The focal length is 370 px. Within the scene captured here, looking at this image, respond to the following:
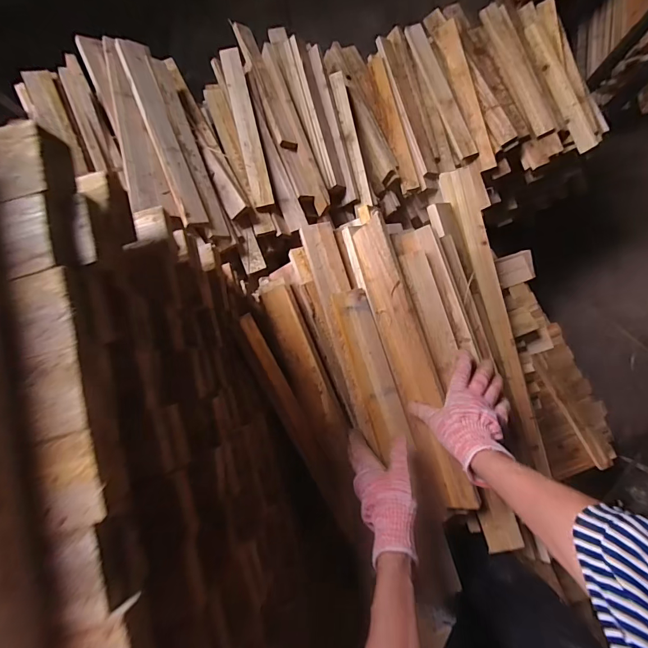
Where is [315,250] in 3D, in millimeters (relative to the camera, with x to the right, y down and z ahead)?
(-14, -122, 610)

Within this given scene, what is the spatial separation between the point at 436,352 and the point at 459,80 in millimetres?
1052

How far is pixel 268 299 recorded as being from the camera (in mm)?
641

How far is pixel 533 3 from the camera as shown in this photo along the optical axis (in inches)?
52.03

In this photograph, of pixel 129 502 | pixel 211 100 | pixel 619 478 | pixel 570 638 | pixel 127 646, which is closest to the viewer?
pixel 127 646

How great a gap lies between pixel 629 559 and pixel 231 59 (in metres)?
1.296

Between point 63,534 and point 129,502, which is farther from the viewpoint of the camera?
point 129,502

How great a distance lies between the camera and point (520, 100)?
1215 millimetres

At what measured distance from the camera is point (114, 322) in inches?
10.62

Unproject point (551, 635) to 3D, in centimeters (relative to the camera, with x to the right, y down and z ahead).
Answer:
(25.7, 35.1, 41.4)

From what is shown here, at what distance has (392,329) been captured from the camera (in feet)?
1.879

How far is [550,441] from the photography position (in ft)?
4.900

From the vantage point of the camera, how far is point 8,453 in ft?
0.674

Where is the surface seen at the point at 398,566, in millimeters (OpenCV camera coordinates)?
(78, 254, 383)

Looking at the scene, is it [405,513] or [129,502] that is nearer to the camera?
[129,502]

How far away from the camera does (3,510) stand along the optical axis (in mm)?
196

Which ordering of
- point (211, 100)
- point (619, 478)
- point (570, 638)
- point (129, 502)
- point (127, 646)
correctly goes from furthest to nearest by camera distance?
point (619, 478) → point (211, 100) → point (570, 638) → point (129, 502) → point (127, 646)

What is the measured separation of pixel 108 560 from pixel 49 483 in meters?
0.057

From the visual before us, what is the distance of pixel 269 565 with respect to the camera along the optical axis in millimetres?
400

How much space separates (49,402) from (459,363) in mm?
488

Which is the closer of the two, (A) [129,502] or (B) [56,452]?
(B) [56,452]

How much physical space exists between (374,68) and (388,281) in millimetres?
999

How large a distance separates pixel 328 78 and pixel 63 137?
74.4cm
